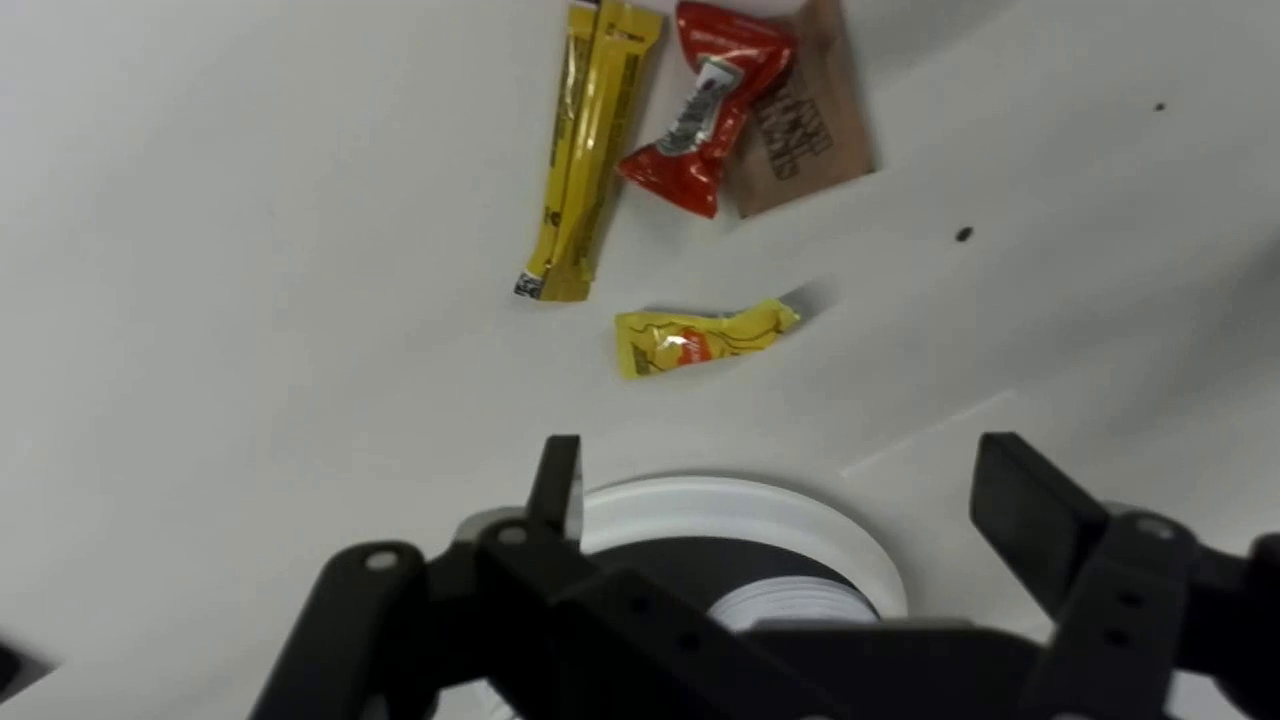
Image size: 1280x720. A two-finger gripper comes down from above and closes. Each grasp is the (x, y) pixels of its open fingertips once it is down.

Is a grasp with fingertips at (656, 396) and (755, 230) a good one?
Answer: No

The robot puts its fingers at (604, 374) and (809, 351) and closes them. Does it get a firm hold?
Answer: No

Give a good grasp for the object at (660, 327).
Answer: [[693, 284], [707, 366]]

